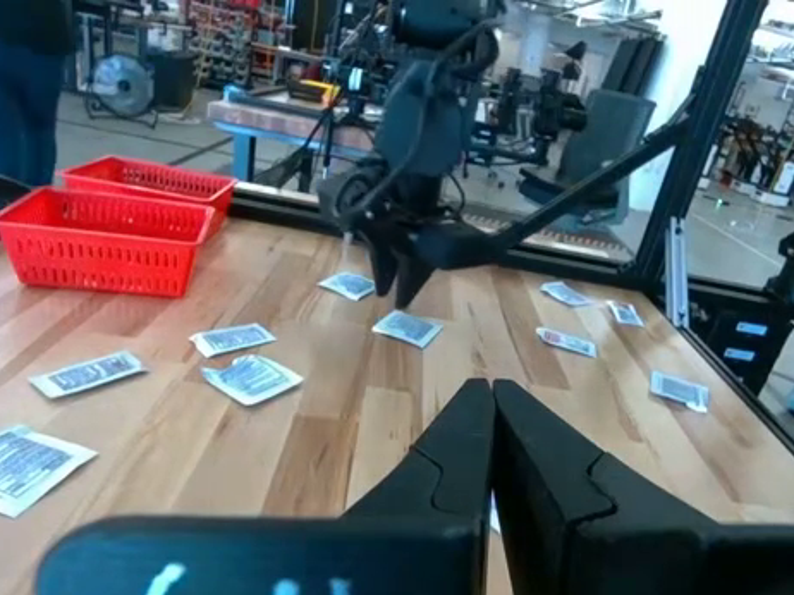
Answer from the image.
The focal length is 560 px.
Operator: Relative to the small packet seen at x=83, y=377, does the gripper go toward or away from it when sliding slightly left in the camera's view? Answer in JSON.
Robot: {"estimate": "toward"}
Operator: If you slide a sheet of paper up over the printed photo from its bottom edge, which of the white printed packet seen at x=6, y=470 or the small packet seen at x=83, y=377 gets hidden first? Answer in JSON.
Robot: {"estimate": "the white printed packet"}
